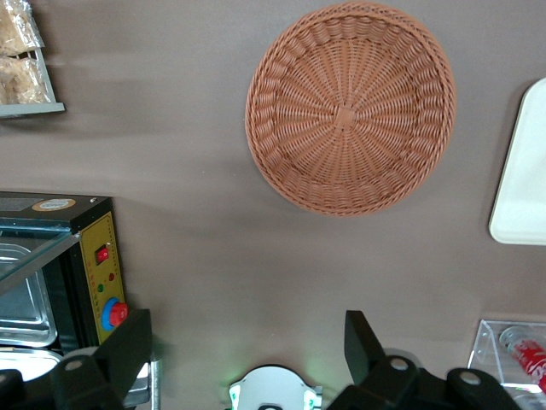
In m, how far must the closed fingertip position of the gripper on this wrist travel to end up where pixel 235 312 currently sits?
0.53

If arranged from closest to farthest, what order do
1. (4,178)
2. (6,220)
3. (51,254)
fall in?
(51,254), (6,220), (4,178)

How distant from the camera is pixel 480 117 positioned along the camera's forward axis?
0.51 meters

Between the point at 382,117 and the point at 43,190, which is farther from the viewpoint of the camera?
the point at 43,190

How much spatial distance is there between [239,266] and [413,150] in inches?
14.30

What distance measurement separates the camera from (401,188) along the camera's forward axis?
504mm

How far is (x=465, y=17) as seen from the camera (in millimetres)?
465

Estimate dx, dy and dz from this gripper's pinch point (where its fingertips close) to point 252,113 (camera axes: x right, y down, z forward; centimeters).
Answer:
(-2.1, -19.0, 31.1)

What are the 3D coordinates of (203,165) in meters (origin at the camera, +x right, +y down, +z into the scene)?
(-0.122, -0.075, 0.564)

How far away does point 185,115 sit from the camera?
1.762 ft

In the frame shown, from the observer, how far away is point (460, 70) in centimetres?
48.8

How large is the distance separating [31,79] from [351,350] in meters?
0.60

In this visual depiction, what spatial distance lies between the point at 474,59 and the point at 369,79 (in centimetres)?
15.5

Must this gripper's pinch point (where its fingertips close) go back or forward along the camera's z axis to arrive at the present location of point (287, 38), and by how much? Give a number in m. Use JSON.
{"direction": "forward", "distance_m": 0.273}

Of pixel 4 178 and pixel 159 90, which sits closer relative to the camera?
pixel 159 90

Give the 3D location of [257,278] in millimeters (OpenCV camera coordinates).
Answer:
(-35, 133, 635)

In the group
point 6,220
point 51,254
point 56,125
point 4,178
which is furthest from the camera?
point 4,178

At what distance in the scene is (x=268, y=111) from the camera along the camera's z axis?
500 mm

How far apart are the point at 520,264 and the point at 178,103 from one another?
2.148ft

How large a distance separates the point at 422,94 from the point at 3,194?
2.374ft

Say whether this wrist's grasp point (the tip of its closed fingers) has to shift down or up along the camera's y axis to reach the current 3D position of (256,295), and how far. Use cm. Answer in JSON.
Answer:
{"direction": "down", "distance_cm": 11.7}

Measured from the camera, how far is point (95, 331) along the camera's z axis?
55.9 cm

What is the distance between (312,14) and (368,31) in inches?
3.32

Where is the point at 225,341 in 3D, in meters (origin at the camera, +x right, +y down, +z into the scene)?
(-0.104, 0.276, 0.692)

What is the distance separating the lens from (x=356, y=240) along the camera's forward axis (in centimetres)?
59.4

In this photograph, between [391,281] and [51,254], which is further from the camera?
[391,281]

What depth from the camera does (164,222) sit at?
1.988 ft
